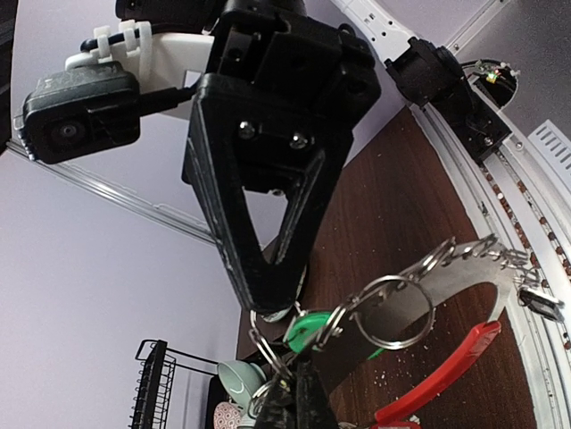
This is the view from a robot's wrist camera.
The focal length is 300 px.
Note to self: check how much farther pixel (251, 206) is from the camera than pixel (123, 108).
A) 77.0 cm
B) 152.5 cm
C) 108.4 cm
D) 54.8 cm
A
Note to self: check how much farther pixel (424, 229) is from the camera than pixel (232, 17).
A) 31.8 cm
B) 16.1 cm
A
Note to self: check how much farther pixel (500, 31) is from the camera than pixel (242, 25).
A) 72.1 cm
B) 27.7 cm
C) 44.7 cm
B
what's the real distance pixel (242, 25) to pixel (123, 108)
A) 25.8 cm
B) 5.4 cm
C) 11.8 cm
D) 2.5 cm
B
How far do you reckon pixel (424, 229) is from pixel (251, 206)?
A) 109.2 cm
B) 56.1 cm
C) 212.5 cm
B
